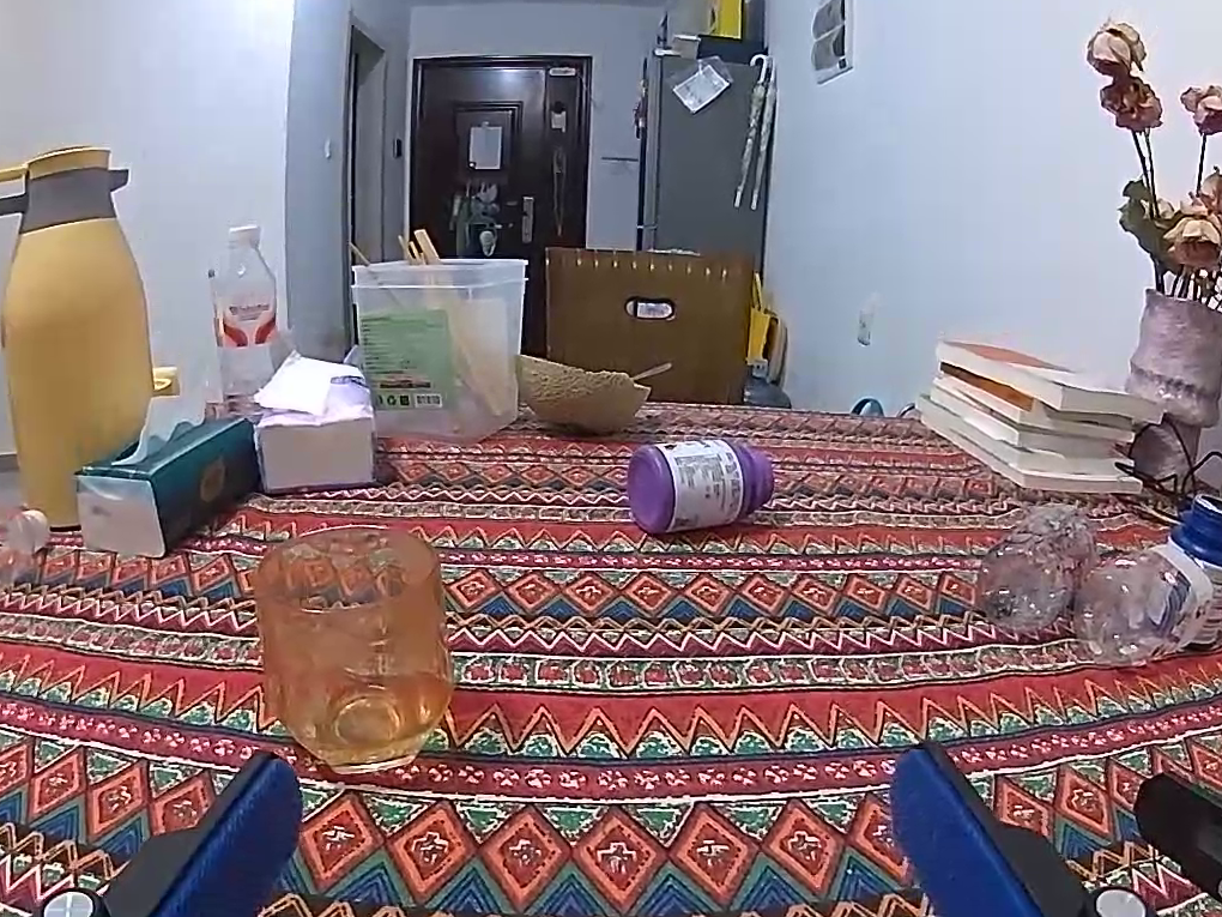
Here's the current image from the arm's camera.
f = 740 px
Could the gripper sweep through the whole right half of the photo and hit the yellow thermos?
No.

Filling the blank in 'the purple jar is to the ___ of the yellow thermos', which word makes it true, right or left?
Right.

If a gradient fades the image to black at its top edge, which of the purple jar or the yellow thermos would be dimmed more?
The yellow thermos.

